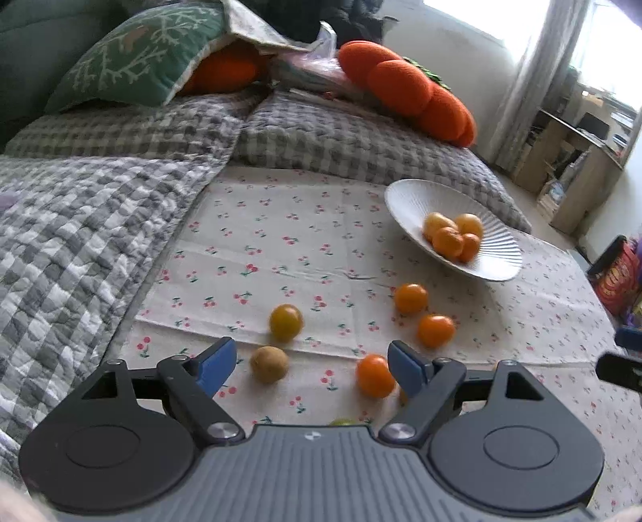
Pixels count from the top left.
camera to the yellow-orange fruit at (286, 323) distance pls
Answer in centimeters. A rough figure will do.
Close to 24 centimeters.
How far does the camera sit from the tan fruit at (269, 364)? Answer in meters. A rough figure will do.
Roughly 0.21 meters from the viewpoint.
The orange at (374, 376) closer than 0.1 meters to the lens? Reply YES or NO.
NO.
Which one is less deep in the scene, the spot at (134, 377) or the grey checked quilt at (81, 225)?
The spot at (134, 377) is in front.
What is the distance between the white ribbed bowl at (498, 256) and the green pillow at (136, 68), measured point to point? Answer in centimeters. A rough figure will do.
Estimated: 62 centimeters.
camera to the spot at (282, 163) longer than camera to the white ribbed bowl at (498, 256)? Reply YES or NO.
YES.
